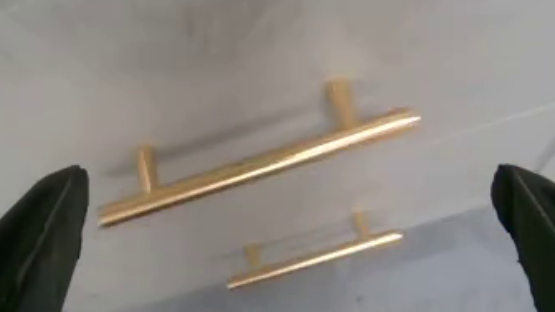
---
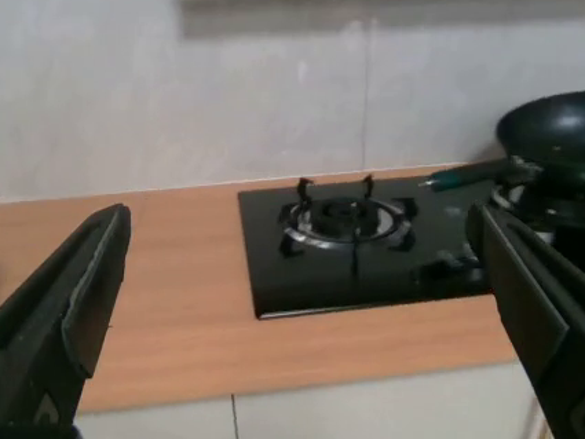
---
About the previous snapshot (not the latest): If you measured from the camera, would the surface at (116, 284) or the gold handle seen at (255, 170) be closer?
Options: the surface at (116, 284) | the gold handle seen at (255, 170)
the gold handle seen at (255, 170)
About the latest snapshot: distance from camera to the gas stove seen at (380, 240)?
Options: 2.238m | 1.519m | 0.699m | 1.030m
0.699m
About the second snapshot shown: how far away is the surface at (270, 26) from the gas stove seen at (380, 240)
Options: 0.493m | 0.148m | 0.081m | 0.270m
0.493m
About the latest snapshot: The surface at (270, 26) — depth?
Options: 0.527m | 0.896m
0.896m
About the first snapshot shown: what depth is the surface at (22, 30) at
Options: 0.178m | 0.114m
0.178m
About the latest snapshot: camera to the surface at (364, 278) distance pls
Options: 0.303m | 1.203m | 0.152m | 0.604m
0.604m
